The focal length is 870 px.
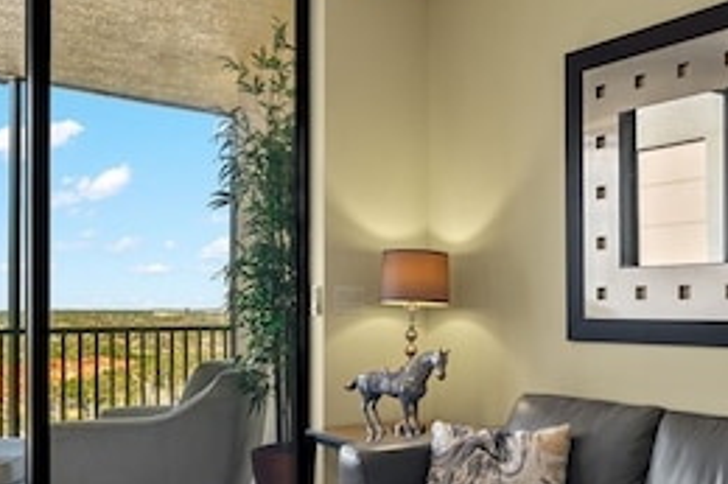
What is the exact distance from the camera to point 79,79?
3.85m

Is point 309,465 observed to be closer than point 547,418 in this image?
No

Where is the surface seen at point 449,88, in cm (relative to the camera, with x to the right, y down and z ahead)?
(43, -74, 425)

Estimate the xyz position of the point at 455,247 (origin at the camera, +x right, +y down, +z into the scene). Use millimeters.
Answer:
(449, 32, 4148)

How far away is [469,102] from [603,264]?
3.85ft

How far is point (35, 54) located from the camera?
140 inches

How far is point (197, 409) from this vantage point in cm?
402

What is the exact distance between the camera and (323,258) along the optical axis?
405 cm

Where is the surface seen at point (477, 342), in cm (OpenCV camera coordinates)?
(54, 47, 397)

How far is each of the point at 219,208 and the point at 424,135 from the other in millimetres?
1061

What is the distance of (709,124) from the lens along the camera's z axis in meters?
2.90

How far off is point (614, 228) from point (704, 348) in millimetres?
600

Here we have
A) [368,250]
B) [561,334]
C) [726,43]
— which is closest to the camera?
[726,43]

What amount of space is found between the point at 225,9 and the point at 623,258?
2211 mm

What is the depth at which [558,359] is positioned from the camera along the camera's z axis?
3.53m

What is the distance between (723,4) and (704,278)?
937 mm

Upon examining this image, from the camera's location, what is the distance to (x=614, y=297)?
10.7 ft

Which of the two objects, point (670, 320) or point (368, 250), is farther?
point (368, 250)

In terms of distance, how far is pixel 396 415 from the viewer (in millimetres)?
4063

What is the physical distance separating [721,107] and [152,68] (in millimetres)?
2542

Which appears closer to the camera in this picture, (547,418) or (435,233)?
(547,418)

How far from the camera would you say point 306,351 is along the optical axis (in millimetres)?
4089

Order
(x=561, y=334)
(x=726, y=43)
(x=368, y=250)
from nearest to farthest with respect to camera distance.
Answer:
(x=726, y=43) < (x=561, y=334) < (x=368, y=250)
